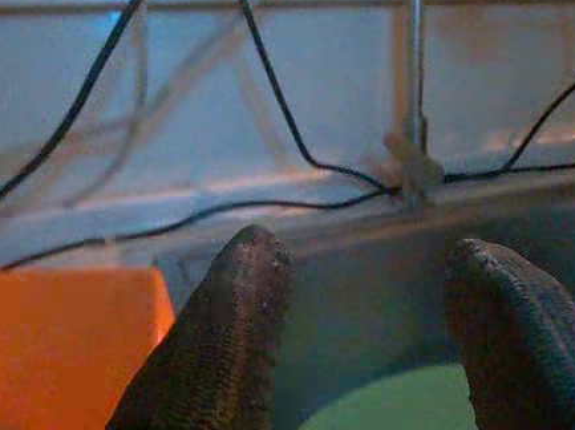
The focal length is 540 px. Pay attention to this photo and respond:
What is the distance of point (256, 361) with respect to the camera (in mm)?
73

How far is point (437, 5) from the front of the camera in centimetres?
53.7

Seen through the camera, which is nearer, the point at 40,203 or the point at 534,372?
the point at 534,372

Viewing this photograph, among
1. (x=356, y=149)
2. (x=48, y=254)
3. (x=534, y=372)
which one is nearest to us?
(x=534, y=372)

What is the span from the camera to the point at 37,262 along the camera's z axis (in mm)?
450

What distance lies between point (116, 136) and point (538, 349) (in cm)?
46.9

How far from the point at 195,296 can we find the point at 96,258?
40.6cm

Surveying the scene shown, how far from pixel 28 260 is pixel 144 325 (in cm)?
27.7

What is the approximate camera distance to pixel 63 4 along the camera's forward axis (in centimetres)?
42.8

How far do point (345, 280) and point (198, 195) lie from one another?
162mm

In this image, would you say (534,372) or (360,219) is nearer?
(534,372)

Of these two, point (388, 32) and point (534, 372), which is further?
point (388, 32)

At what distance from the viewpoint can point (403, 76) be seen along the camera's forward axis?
21.46 inches

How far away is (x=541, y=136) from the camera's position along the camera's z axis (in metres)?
0.636

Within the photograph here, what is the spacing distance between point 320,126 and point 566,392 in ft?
1.628

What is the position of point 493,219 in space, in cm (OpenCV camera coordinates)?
(20.4, 0.5, 51.8)

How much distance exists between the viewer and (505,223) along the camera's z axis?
521 millimetres

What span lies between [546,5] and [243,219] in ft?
1.349

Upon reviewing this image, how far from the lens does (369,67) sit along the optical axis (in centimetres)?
53.6

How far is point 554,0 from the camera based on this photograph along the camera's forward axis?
57.5 cm

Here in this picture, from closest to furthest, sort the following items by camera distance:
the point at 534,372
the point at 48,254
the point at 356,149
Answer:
1. the point at 534,372
2. the point at 48,254
3. the point at 356,149

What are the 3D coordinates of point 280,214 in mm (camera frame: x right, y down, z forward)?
(-5, 0, 530)

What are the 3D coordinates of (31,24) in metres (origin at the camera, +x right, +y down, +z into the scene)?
(-0.201, -0.150, 0.436)
